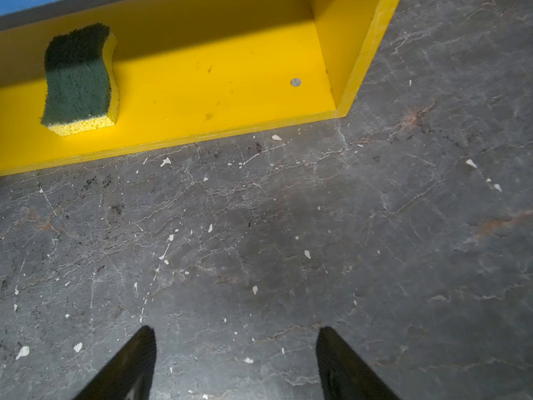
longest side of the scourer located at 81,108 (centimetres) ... 11
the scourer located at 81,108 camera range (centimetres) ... 22
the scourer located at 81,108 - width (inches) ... 3
